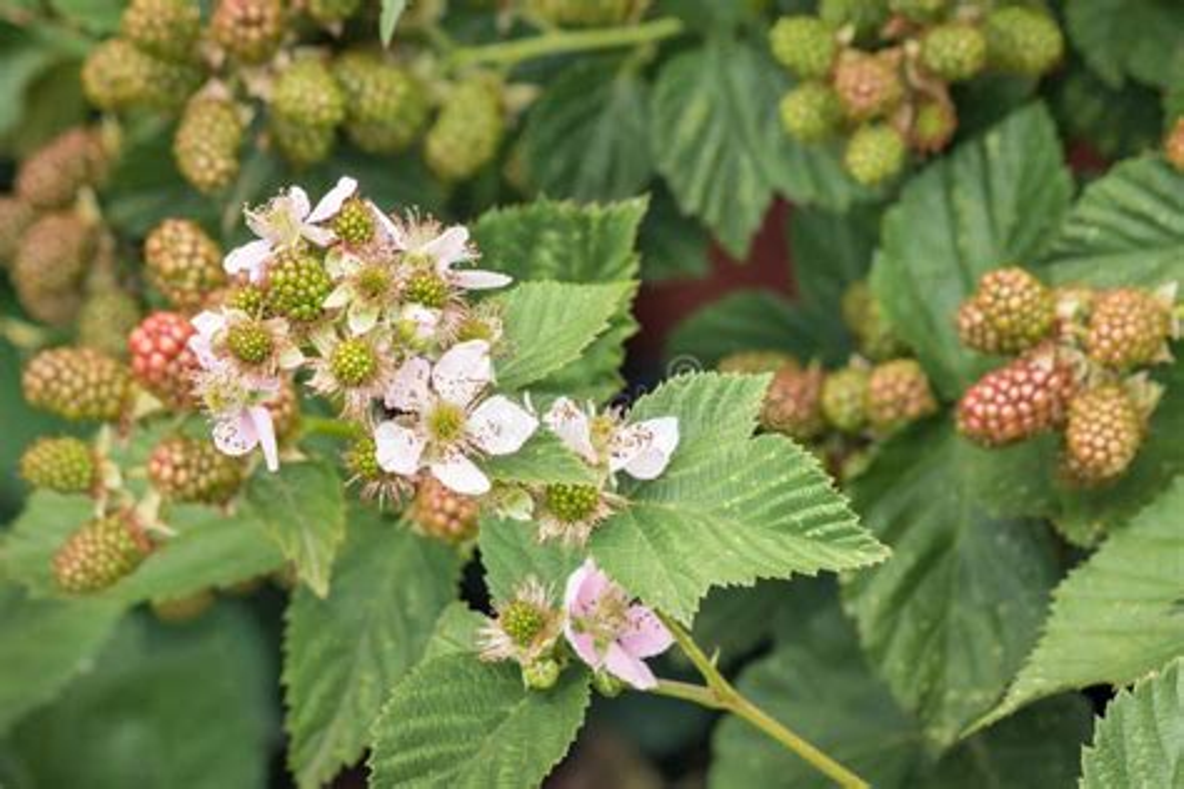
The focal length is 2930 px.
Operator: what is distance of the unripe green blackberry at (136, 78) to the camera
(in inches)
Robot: 25 inches
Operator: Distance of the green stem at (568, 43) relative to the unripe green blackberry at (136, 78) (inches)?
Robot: 4 inches
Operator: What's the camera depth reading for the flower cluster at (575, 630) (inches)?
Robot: 20 inches
